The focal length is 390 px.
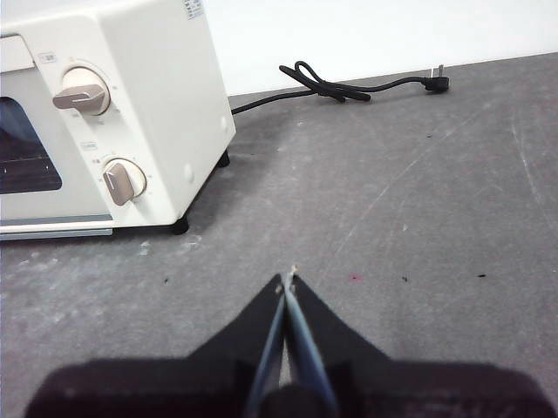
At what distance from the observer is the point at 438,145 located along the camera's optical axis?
459 mm

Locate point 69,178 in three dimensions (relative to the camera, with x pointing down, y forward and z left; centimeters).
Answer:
(-2.6, 35.0, 19.2)

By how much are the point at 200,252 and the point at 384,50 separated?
1.754 ft

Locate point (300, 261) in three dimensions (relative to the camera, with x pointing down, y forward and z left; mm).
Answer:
(45, 328, -12)

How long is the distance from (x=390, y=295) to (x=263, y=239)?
12.9 centimetres

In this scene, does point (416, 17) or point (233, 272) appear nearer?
point (233, 272)

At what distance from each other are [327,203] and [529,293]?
7.50 inches

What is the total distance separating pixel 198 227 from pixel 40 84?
7.07 inches

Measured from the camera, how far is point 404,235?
33.4 centimetres

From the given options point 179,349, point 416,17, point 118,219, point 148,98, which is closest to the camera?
point 179,349

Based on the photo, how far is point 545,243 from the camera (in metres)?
0.297

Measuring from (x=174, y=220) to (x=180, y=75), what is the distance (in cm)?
13.7

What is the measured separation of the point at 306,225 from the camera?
14.57 inches

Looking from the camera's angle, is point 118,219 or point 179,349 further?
point 118,219

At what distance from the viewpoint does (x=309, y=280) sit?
30.7 cm

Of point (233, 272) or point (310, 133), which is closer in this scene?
point (233, 272)

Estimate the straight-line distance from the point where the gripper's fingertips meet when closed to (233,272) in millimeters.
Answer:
204

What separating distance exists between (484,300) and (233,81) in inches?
25.05

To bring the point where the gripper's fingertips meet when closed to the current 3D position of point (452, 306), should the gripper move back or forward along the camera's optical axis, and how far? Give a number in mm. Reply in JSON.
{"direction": "forward", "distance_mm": 131}

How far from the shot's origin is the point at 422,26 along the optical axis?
67.4 cm

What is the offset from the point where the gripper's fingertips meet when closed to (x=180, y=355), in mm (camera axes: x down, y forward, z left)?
(74, 132, 71)

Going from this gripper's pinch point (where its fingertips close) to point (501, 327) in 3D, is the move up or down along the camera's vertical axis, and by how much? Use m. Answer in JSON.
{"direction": "down", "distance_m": 0.049}

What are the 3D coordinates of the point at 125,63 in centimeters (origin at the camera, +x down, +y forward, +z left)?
(-10.6, 29.0, 11.8)

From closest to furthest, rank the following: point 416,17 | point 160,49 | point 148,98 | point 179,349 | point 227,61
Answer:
point 179,349 → point 148,98 → point 160,49 → point 416,17 → point 227,61

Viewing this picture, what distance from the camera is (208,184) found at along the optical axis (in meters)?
0.475

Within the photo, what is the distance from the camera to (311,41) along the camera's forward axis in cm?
70.9

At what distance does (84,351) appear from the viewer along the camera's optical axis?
0.934ft
